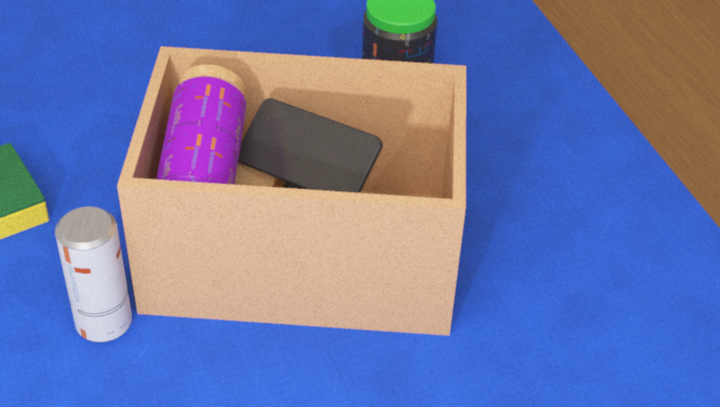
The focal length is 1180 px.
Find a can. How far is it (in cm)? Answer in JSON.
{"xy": [94, 273], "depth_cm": 103.9}
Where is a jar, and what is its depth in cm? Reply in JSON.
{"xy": [400, 30], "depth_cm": 132.2}
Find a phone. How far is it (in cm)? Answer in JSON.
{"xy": [308, 148], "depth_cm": 109.8}
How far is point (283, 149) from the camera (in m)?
1.11
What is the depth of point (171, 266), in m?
1.08
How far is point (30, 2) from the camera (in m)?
1.50
